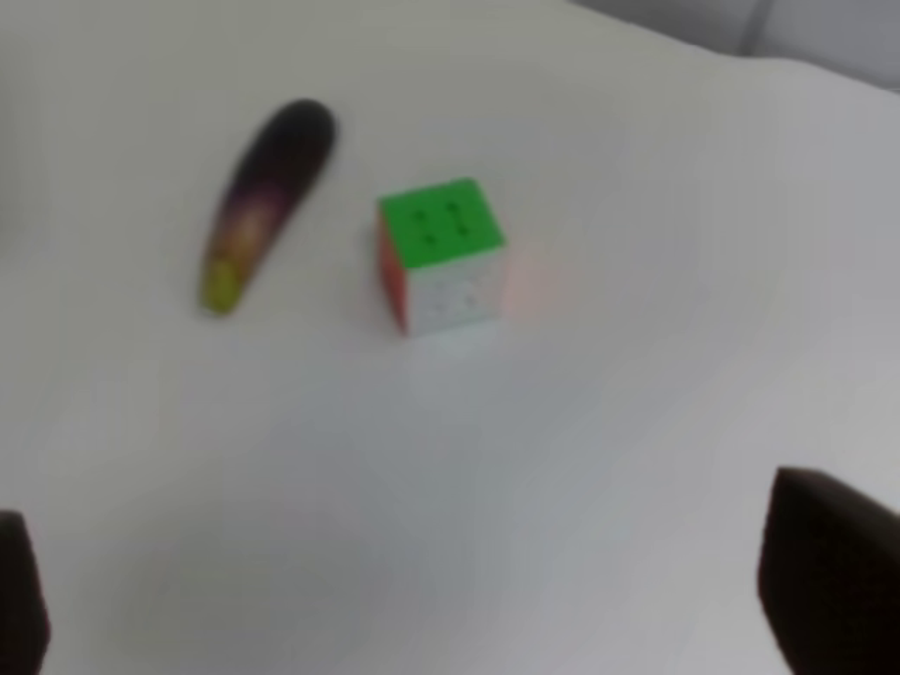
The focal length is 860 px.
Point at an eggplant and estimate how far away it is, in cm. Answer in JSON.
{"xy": [265, 197], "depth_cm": 46.8}
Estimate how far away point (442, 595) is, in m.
0.38
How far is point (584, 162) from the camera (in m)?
0.53
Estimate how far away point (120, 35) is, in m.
0.60
